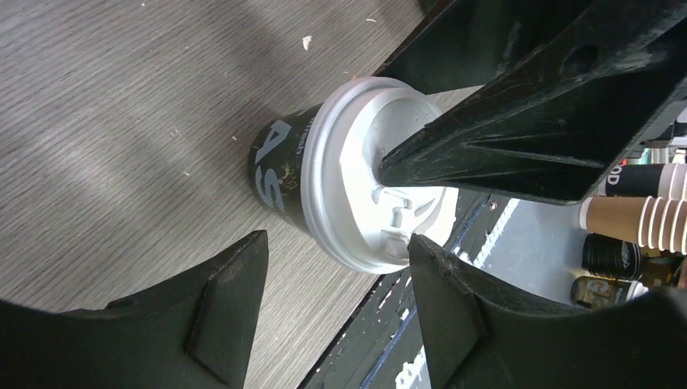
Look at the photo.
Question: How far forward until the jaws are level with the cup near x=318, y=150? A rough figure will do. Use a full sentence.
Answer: The remaining forward travel before the fingers are even with the cup near x=318, y=150 is 0.02 meters.

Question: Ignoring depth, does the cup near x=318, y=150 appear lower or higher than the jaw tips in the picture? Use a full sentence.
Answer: The cup near x=318, y=150 is higher in the picture.

